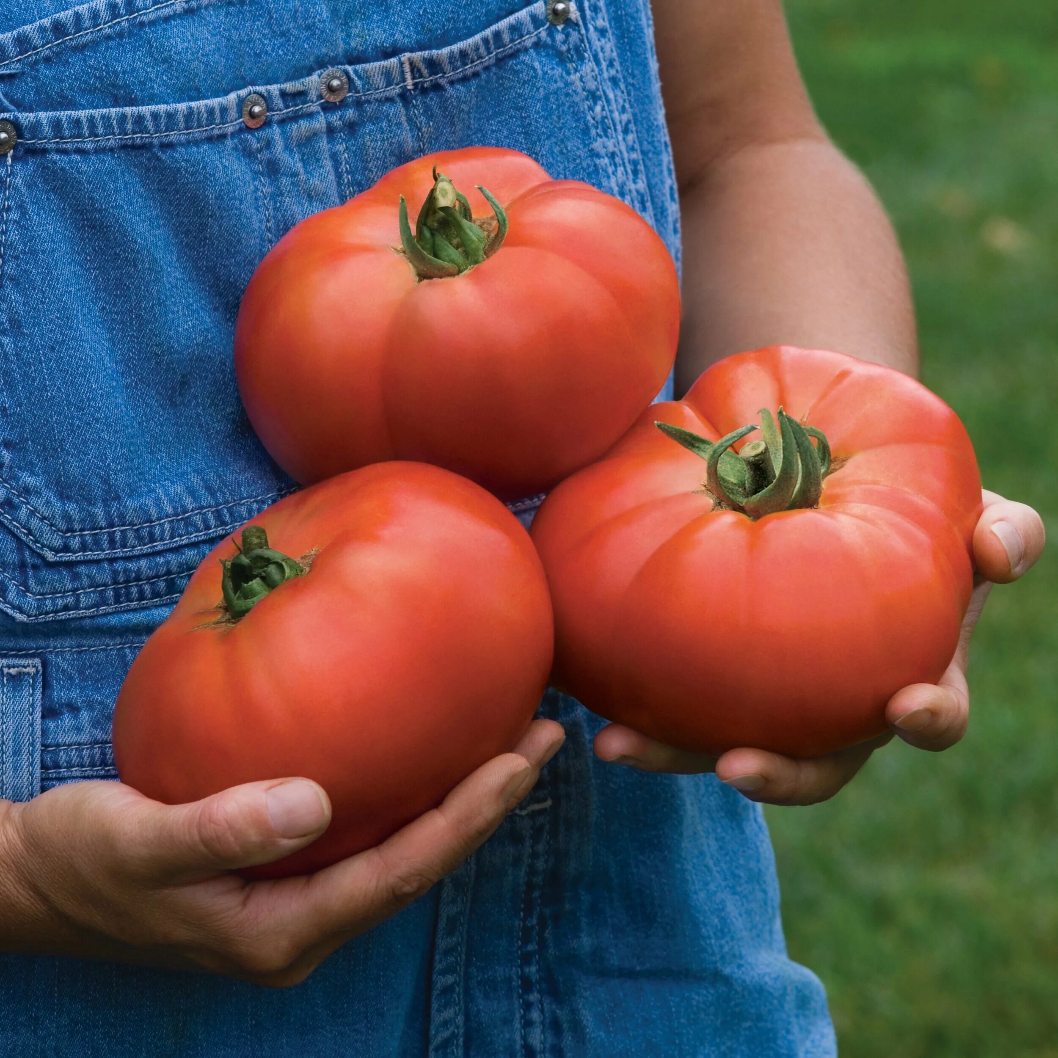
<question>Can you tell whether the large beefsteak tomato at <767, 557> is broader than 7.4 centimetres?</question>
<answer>Yes.</answer>
